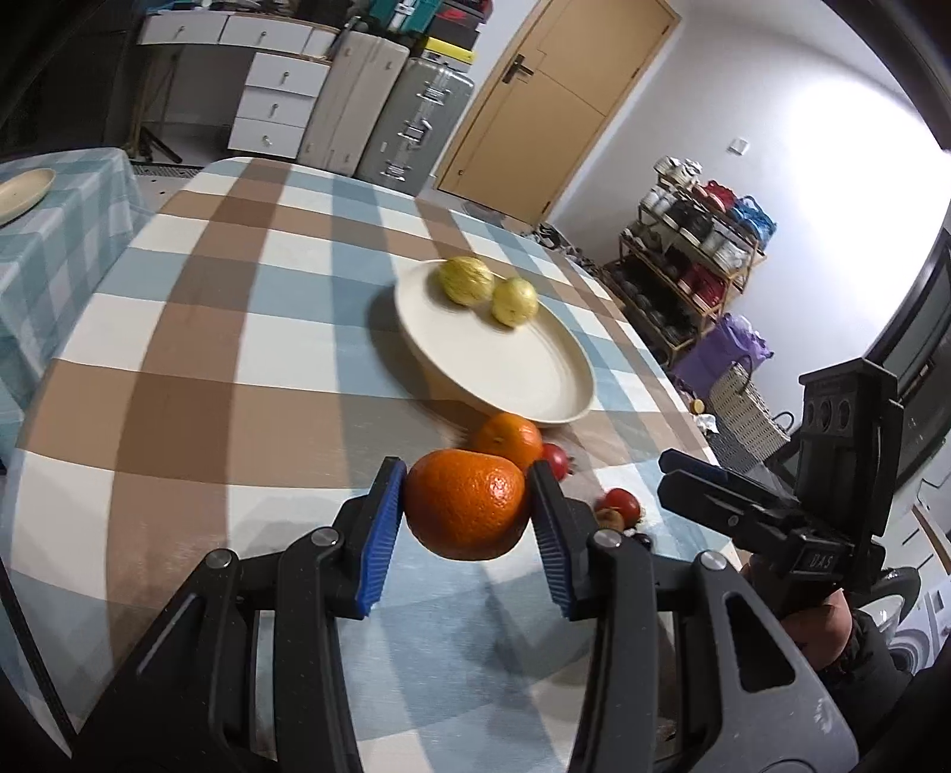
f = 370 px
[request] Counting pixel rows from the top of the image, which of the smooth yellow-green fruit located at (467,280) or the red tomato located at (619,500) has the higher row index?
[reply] the red tomato
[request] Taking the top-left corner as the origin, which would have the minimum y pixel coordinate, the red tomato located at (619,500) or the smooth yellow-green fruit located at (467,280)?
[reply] the smooth yellow-green fruit
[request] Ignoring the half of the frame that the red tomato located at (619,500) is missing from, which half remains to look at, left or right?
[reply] right
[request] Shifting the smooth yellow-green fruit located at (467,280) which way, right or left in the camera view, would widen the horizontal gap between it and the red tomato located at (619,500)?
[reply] left
